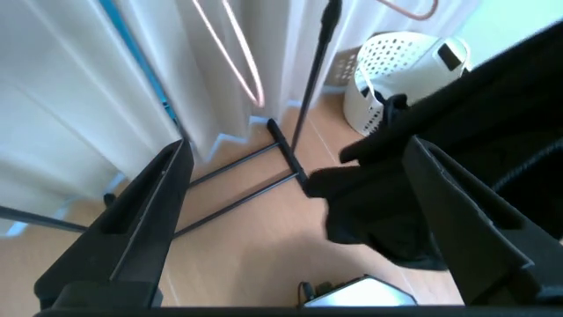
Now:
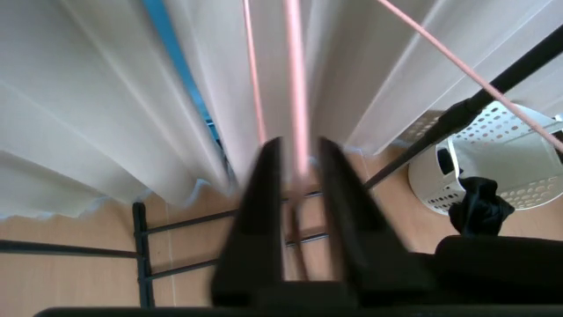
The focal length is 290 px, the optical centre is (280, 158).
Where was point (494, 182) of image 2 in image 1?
[404, 95]
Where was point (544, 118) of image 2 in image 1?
[430, 38]
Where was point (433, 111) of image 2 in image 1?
[346, 50]
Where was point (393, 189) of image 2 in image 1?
[335, 129]
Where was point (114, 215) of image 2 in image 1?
[89, 213]
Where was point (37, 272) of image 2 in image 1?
[24, 285]
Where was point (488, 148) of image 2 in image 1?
[400, 76]
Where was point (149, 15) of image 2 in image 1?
out of view
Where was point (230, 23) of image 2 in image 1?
out of view
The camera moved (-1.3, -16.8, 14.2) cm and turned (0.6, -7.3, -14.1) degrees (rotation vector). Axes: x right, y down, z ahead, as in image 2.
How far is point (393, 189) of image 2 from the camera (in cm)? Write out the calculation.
In image 1: (335, 129)
Lens distortion: small
Corrected for the turn = (335, 129) rotated by (-0.6, 7.3, 14.1) degrees = (379, 150)
Shift in y = 150 − 189 = -39 px
Pixels from centre = 150 − 158 = -8 px
Depth = (focal length × move down − pixels from centre × move ahead) / shift = (290 × (-16.8) − (-8) × 14.2) / (-39) = (-4872 − (-113.6)) / (-39) = -4758.4 / (-39) = 122.0 cm
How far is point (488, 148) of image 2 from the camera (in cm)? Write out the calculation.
In image 1: (400, 76)
Lens distortion: small
Corrected for the turn = (400, 76) rotated by (-0.6, 7.3, 14.1) degrees = (463, 112)
Shift in y = 112 − 148 = -36 px
Pixels from centre = 112 − 158 = -46 px
Depth = (focal length × move down − pixels from centre × move ahead) / shift = (290 × (-16.8) − (-46) × 14.2) / (-36) = (-4872 − (-653.2)) / (-36) = -4218.8 / (-36) = 117.2 cm
